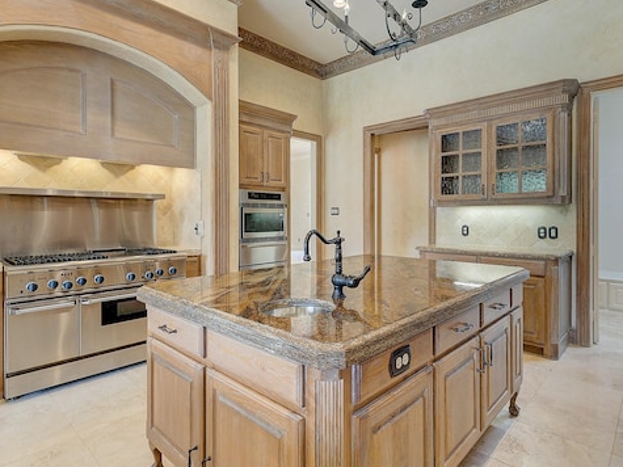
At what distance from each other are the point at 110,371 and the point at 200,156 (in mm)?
1985

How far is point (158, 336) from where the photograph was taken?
68.5 inches

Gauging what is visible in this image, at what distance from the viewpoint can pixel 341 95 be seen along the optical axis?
527cm

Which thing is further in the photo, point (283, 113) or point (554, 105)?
point (283, 113)

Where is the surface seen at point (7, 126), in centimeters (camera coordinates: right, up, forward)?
(-212, 75, 270)

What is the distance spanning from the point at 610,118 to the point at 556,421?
441cm

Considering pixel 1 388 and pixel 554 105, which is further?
pixel 554 105

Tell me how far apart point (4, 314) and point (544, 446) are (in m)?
3.43

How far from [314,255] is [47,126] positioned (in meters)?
3.72

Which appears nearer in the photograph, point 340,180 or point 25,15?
point 25,15

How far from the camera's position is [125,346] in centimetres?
316

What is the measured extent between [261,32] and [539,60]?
3.09m

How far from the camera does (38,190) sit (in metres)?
3.01

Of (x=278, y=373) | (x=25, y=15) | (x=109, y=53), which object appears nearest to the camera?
(x=278, y=373)

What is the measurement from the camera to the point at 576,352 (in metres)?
3.27

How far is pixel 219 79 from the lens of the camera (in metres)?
3.53

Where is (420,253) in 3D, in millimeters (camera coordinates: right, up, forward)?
(1170, -212, 3931)

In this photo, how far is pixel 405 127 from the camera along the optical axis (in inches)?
182

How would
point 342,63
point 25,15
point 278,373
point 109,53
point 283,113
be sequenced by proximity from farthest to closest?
point 342,63
point 283,113
point 109,53
point 25,15
point 278,373

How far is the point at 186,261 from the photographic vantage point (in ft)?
11.4

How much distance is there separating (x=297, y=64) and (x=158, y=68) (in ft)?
7.63

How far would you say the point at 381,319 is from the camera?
4.00 ft

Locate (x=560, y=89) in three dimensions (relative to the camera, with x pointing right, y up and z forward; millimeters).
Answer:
(2234, 1287, 3180)
